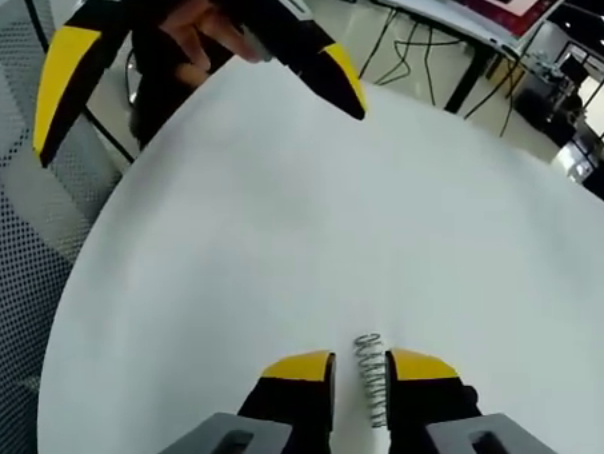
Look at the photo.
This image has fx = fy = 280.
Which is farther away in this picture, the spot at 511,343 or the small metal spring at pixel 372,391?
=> spot at 511,343
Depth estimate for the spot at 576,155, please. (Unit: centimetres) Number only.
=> 312.2
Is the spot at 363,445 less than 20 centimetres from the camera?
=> yes
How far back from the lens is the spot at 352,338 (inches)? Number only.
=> 5.9
